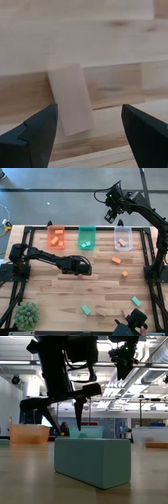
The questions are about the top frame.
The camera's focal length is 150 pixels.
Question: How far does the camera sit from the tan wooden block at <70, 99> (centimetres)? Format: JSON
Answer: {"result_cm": 13.8}

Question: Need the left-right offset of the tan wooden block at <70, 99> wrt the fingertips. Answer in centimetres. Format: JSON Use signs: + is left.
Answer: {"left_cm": 1.8}

